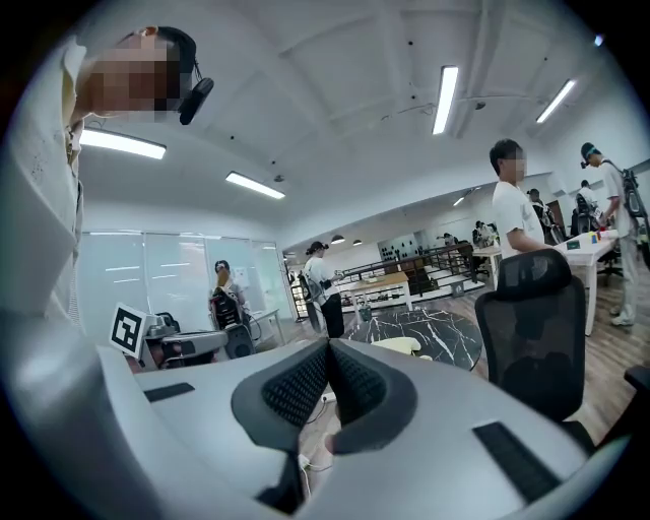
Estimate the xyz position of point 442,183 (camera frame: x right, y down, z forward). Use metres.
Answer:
(2.817, -1.956, 2.892)

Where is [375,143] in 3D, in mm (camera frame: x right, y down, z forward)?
(1252, -3046, 3156)

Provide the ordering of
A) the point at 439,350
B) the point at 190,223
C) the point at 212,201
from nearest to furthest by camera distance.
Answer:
the point at 439,350 < the point at 190,223 < the point at 212,201

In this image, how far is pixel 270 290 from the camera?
404.4 cm

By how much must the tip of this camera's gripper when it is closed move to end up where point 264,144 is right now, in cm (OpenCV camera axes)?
(-129.2, -259.6, 251.4)

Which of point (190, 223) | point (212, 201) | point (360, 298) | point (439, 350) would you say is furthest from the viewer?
point (360, 298)

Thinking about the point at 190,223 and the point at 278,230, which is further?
the point at 278,230

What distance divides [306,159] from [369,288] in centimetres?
339.7

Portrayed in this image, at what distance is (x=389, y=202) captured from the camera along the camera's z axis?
11.276 feet

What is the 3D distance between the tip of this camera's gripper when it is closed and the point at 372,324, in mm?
1136

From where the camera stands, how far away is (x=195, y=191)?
8.854 ft

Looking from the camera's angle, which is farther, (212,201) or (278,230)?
(278,230)

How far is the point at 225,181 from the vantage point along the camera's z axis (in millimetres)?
3127

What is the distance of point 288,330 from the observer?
3881 millimetres

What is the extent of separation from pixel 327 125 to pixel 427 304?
14.625ft

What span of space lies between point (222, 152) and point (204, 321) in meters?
3.42

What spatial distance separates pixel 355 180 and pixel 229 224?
11.474ft

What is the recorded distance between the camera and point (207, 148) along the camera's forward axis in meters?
2.12

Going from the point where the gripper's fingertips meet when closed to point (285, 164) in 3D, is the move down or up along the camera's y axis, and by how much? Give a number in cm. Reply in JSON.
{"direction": "up", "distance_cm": 256.7}

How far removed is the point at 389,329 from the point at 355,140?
400.9 cm

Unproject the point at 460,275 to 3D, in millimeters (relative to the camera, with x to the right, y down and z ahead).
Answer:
(4027, 346, 3665)

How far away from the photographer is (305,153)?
3177 mm

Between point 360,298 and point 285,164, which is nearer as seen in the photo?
point 285,164

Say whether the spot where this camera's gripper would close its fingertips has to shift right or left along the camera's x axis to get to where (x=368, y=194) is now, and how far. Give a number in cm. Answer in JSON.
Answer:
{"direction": "right", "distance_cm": 109.7}

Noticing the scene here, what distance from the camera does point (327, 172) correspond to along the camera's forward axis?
3.99m

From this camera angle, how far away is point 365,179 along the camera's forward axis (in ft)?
11.92

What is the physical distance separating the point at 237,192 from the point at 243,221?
33.75 inches
